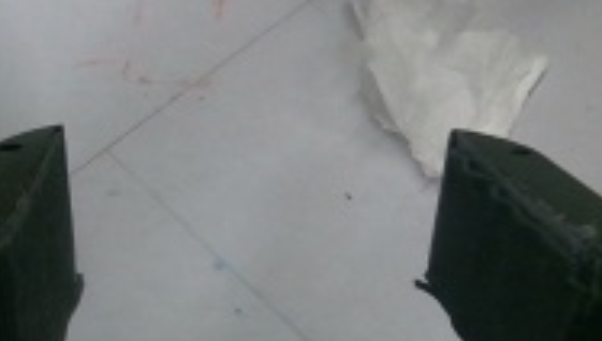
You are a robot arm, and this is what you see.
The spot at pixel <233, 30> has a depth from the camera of 0.199 meters.
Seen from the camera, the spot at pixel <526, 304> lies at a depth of 0.091 meters.
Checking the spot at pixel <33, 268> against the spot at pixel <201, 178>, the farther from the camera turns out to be the spot at pixel <201, 178>.
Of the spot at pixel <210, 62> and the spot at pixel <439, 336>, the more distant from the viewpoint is the spot at pixel <210, 62>.
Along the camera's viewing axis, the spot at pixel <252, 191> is 0.171 meters out.
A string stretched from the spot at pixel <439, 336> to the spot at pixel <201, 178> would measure 0.067 meters.
